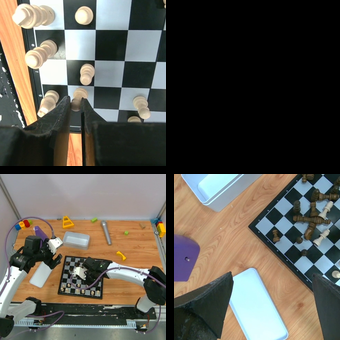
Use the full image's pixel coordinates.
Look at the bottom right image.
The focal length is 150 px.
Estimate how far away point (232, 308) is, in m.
0.380
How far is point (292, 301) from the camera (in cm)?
36.2
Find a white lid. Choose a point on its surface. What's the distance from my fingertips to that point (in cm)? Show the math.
Where the fingertips would meet: pixel (272, 275), depth: about 14.9 cm
White lid: pixel (258, 305), depth: about 37.1 cm
Forward = object depth - fingertip depth = 37.1 - 14.9 = 22.2 cm
Right of the fingertips: about -3.7 cm
Down from the fingertips: about 10.0 cm
Total distance = sqrt(forward^2 + right^2 + down^2) = sqrt(22.2^2 + (-3.7)^2 + 10.0^2) = 24.6 cm
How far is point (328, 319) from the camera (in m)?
0.107
